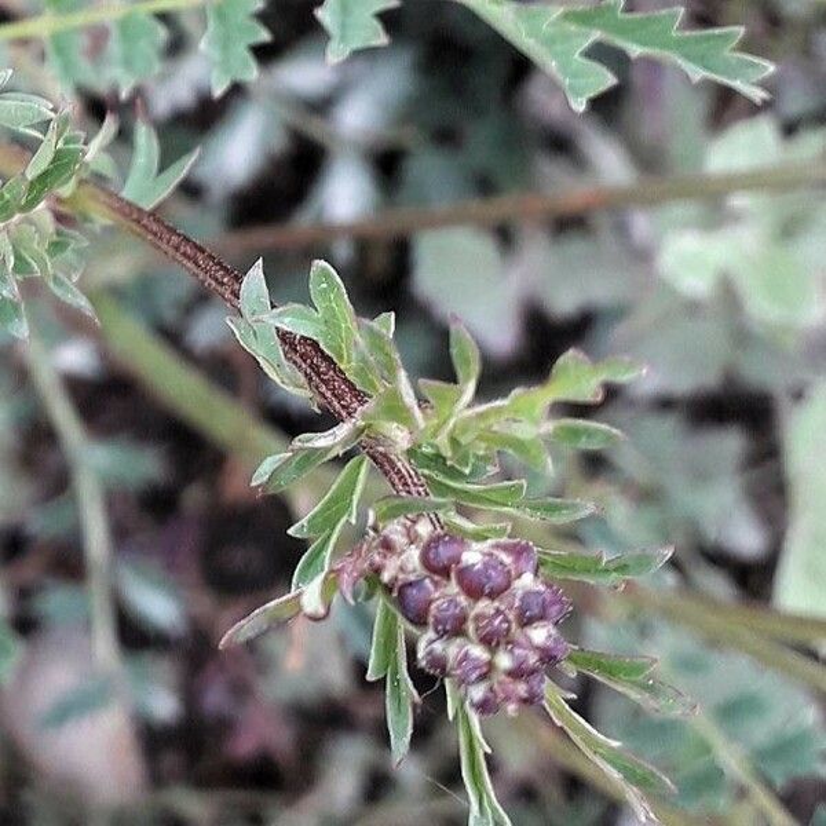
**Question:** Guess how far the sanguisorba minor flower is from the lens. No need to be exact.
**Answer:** 16 centimeters

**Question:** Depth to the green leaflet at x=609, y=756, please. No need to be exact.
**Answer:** 17 centimeters

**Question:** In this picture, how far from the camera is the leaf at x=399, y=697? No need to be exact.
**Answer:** 16 centimeters

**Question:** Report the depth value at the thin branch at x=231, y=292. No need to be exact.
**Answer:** 17 centimeters

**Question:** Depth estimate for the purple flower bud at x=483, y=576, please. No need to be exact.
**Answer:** 16 centimeters

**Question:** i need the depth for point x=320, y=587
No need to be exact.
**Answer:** 16 centimeters

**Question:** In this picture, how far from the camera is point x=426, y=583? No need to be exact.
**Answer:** 16 centimeters

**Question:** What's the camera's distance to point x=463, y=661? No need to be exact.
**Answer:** 16 centimeters

